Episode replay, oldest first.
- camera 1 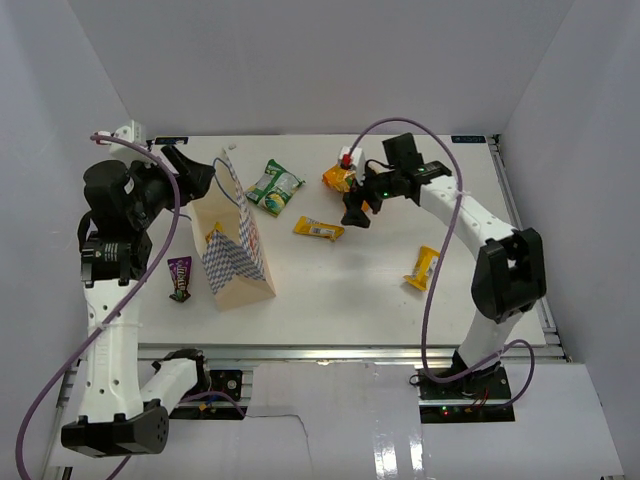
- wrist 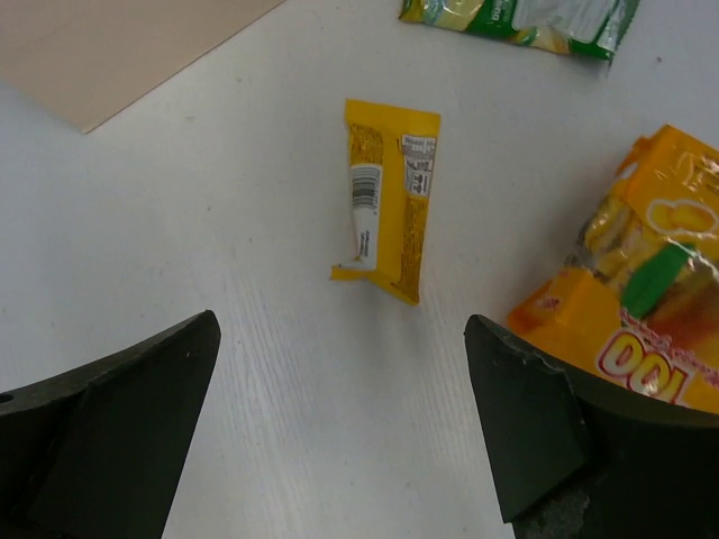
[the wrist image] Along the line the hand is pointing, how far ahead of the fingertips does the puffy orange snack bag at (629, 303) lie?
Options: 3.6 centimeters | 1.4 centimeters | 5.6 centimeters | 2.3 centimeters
5.6 centimeters

